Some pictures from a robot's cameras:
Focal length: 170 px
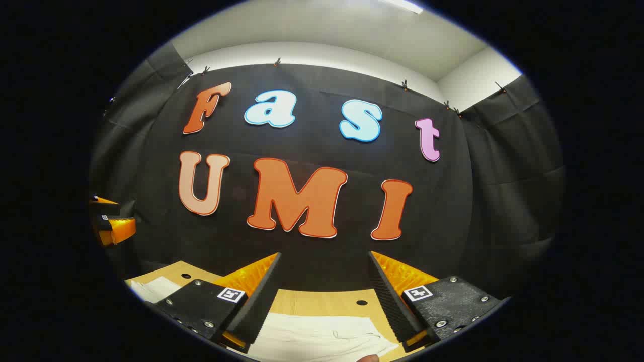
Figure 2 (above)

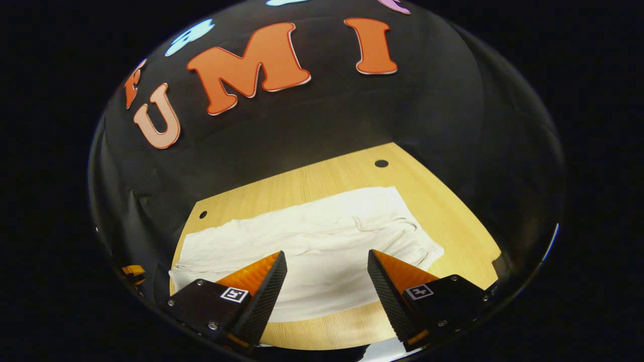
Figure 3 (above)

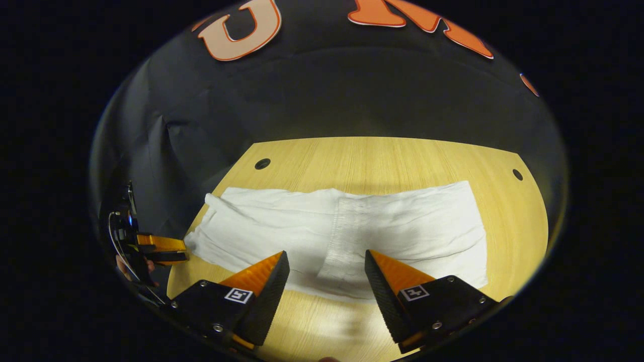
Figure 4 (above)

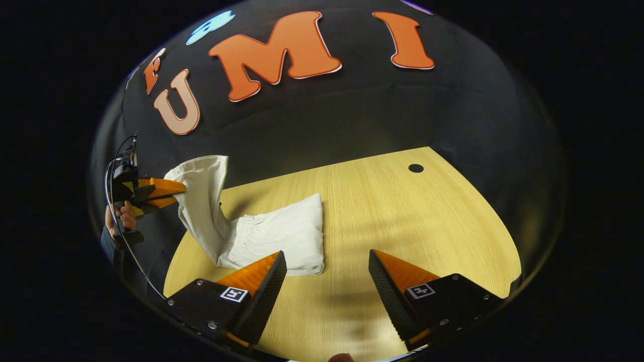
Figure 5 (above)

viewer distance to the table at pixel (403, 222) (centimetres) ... 34.1
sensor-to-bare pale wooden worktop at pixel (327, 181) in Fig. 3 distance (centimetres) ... 56.0
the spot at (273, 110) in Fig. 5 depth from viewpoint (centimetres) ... 45.9
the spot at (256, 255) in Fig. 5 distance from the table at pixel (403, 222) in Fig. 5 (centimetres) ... 36.9
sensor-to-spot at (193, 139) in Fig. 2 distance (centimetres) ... 48.1
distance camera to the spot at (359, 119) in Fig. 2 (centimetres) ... 57.4
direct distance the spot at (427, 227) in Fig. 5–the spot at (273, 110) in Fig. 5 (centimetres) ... 58.1
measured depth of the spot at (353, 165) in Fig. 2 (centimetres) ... 57.5
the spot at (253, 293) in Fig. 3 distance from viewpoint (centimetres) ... 7.0
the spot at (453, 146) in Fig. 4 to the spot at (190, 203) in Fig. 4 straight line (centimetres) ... 129.3
